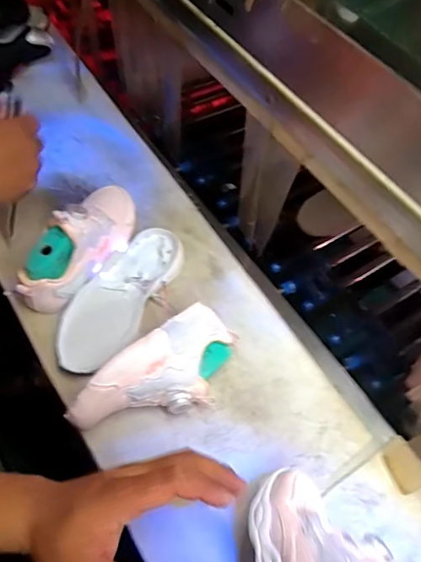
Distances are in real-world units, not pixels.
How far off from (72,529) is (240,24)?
499 mm

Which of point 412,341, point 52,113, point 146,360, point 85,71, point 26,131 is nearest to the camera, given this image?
point 146,360

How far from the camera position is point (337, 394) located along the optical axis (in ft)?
1.85

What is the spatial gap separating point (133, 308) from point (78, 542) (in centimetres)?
28.9

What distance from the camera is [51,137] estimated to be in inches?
29.79

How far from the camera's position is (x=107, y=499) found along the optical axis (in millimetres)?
349

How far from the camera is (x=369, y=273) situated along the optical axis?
2.403ft

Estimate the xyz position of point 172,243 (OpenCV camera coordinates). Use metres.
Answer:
(-0.049, -0.048, 0.624)

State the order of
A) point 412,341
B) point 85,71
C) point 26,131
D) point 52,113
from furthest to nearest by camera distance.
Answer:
point 85,71 → point 52,113 → point 412,341 → point 26,131

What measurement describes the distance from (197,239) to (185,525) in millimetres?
356

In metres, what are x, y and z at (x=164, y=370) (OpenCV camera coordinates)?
(-0.047, 0.093, 0.502)

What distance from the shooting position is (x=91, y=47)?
1.02 m

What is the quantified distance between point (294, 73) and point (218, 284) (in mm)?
276

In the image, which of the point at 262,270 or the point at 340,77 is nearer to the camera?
the point at 340,77

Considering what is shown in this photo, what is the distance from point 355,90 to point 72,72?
51.7cm

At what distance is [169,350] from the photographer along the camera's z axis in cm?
50.9

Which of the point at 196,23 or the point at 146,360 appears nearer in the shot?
the point at 146,360

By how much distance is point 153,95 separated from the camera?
0.84 m

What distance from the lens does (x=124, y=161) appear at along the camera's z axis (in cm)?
75.7

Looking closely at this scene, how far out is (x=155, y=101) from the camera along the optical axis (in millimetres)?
842

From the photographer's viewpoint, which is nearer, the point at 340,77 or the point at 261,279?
the point at 340,77

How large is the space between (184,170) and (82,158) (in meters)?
0.16

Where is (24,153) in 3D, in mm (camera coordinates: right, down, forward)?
(-209, -144, 551)
